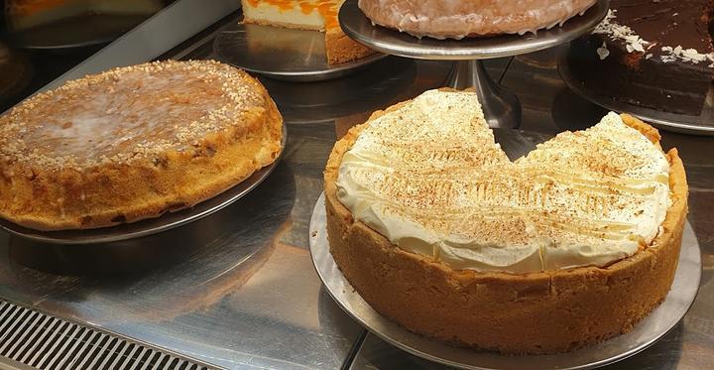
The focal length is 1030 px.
**Question:** Sanity check: how long is the whipped cream topping @ (497, 194) really, in centimetres?
**Answer:** 26.6

**Question:** At what distance from the camera does the silver cake plate @ (283, 53) appear, in centimetres?
**Answer:** 132.9

**Question:** depth of the whipped cream topping @ (497, 194)
(Unit: centimetres)
**Answer:** 83.0

